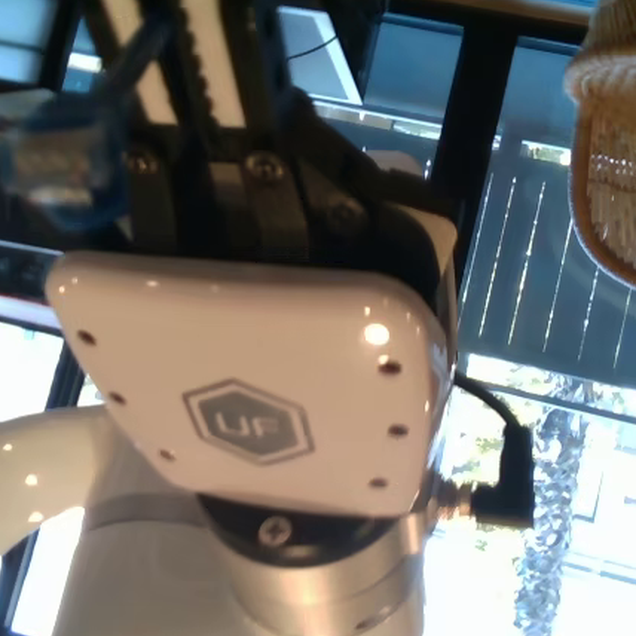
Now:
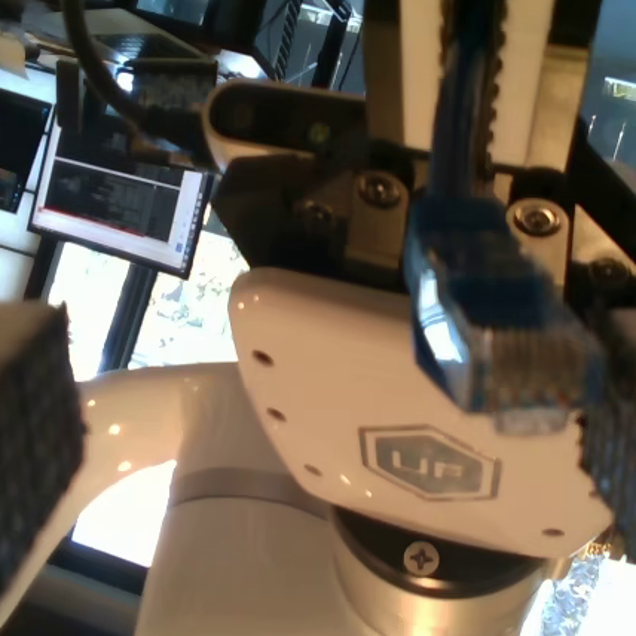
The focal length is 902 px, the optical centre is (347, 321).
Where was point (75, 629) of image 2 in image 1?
out of view
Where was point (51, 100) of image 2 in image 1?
out of view
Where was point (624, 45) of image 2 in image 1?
[534, 108]
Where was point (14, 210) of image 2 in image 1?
out of view
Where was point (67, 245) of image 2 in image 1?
out of view
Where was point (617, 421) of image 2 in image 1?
on the gripper
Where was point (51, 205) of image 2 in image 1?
out of view
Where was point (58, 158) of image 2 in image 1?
out of view
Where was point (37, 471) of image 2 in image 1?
on the gripper
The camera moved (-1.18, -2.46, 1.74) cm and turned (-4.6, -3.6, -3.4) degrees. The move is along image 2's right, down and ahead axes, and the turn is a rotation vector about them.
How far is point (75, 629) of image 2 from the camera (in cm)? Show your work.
Match in image 1: out of view, so can't triangulate
Depth by eye ~ 317.3 cm
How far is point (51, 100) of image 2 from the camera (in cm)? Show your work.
Match in image 1: out of view, so can't triangulate
Depth by eye ~ 222.2 cm
